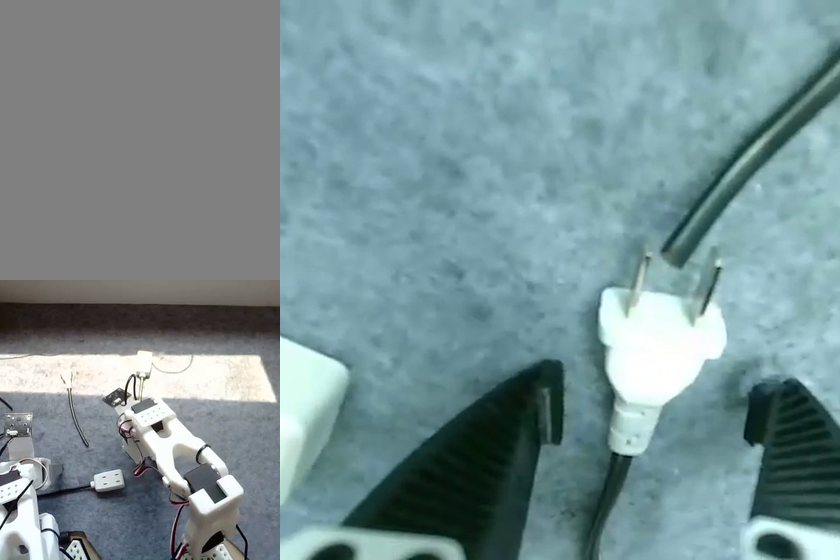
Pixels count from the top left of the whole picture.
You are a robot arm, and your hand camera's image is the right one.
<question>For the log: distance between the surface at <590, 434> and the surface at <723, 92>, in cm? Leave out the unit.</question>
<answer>7.9</answer>
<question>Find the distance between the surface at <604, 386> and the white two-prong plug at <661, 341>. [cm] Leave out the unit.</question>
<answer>2.3</answer>
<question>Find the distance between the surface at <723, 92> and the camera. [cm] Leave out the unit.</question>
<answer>8.1</answer>
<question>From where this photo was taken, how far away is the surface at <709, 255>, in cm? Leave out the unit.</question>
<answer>9.6</answer>
